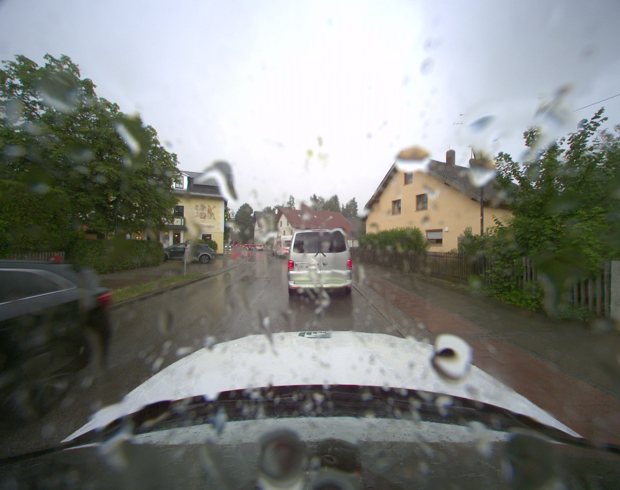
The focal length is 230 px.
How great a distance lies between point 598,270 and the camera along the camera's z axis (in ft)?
12.9

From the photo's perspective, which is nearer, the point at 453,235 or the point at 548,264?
the point at 548,264

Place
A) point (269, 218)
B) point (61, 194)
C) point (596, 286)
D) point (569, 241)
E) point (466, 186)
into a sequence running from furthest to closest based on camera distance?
point (269, 218)
point (466, 186)
point (61, 194)
point (569, 241)
point (596, 286)

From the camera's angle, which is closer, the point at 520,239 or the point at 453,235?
the point at 520,239

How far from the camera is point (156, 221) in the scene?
471 inches

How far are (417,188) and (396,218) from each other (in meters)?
2.87

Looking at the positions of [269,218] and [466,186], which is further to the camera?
[269,218]

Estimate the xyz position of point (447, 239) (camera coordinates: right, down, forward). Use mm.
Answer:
(8774, -241, 15274)

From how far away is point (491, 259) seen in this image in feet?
20.2

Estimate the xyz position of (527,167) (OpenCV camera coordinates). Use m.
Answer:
(5.06, -1.78, 5.52)

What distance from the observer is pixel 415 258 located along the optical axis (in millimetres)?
10458

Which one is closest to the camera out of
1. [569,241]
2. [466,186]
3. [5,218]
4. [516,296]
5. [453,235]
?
[569,241]

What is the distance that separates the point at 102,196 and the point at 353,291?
12572 mm

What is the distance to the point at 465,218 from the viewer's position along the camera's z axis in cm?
1419

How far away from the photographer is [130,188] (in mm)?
10783

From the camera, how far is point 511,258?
222 inches

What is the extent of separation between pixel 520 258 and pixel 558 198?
4.81ft

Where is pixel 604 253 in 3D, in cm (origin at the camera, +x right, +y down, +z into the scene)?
(533, 17, 426)

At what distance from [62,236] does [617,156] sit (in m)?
16.2

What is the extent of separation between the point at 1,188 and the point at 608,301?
48.9ft

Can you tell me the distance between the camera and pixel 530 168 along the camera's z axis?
5.16 metres

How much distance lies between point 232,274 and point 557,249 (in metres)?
12.5

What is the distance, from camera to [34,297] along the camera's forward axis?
2265 millimetres
